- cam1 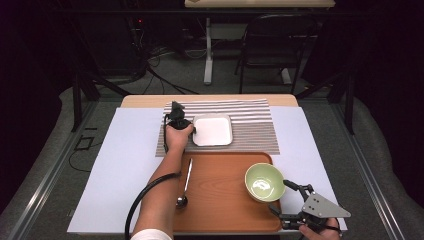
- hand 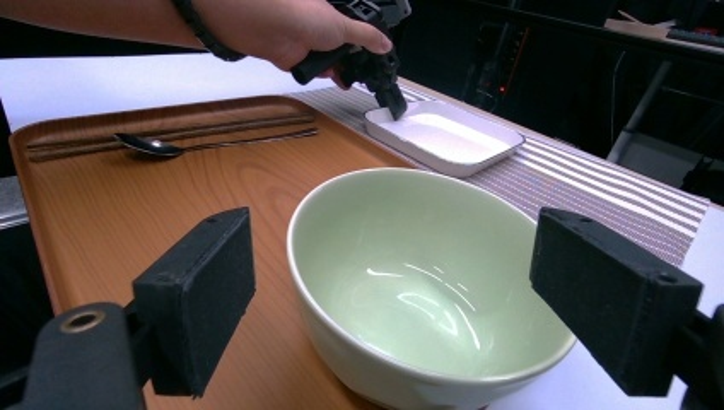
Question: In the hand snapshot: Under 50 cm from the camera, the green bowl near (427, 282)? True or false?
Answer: true

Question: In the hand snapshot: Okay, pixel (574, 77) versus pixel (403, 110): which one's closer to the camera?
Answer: pixel (403, 110)

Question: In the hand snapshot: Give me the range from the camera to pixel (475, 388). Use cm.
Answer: 11 cm

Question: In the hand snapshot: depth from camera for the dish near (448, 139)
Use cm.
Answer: 44 cm

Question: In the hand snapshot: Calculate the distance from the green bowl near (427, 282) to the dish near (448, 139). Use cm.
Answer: 26 cm

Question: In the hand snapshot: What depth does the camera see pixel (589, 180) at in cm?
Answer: 39 cm

